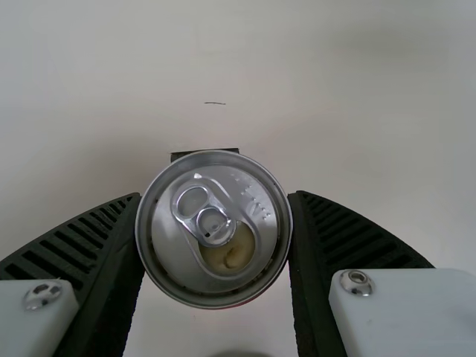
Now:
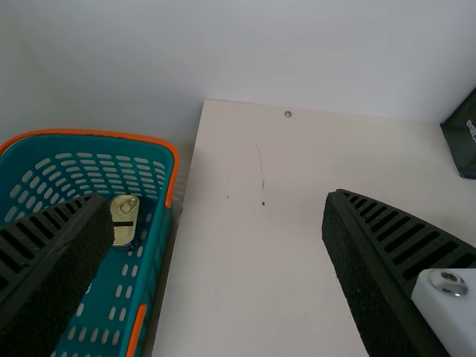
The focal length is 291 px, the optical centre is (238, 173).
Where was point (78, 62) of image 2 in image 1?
out of view
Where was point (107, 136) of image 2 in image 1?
out of view
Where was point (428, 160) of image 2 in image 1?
out of view
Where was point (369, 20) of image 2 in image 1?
out of view
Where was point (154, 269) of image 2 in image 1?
out of view
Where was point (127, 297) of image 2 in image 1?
out of view
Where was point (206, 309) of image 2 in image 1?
out of view
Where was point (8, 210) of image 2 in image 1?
out of view
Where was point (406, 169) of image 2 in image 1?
out of view
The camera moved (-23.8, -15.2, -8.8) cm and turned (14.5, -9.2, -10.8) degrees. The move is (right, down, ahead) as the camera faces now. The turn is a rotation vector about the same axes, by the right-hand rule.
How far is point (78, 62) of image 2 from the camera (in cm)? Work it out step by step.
In image 1: out of view, so can't triangulate
Depth ≈ 54.3 cm
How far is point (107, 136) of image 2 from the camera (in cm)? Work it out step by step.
In image 1: out of view, so can't triangulate
Depth ≈ 47.4 cm
